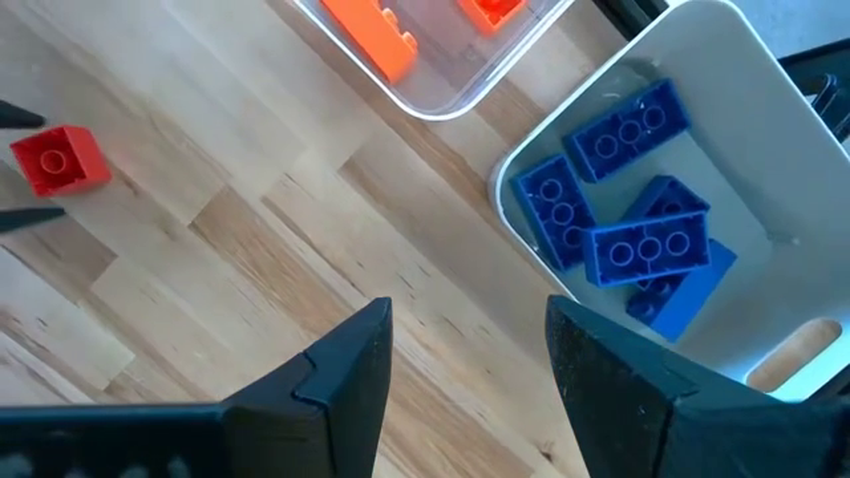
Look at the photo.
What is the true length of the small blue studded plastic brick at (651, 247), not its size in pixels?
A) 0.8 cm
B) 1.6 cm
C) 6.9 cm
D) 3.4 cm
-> C) 6.9 cm
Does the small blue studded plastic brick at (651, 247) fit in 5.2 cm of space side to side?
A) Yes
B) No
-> A) Yes
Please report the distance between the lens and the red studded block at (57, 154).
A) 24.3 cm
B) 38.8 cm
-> A) 24.3 cm
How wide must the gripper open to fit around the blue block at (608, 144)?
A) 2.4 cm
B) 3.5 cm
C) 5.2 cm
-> B) 3.5 cm
